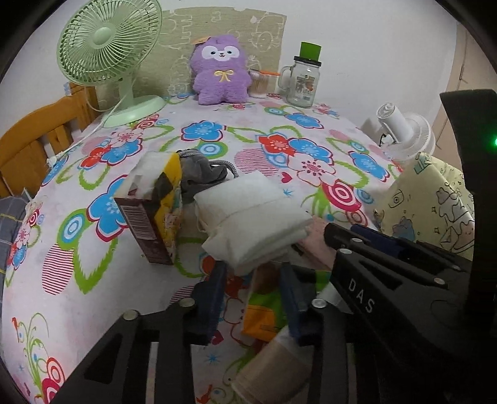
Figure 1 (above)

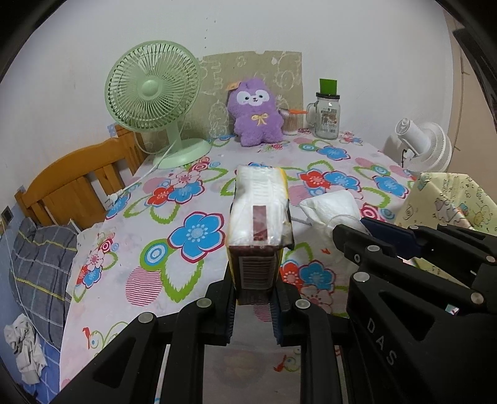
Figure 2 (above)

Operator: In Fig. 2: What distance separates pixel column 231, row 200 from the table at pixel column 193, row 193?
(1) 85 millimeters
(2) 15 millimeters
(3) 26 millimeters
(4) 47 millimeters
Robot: 1
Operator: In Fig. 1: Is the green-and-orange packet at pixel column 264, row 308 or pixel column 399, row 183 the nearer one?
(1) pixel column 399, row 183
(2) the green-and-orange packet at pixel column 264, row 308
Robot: 2
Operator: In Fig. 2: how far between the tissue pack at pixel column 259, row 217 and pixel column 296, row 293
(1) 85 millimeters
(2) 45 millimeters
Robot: 2
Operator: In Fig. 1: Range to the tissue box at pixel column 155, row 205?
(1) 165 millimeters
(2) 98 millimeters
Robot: 2
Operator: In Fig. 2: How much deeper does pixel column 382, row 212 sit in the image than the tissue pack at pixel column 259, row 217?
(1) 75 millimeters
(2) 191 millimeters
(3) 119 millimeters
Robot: 2
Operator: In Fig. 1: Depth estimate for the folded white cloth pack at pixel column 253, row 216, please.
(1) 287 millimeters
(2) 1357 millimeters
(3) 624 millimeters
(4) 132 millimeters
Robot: 4
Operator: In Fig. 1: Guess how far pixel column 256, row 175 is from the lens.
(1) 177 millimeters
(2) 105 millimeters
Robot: 1
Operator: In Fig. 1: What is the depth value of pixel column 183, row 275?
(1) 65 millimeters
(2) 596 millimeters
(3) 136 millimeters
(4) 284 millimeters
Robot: 3
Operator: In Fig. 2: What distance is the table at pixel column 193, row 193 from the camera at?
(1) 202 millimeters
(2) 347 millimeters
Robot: 2
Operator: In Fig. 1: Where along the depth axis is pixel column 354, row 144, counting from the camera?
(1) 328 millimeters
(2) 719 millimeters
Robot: 1
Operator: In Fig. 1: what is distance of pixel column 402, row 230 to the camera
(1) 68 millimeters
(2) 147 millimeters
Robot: 2
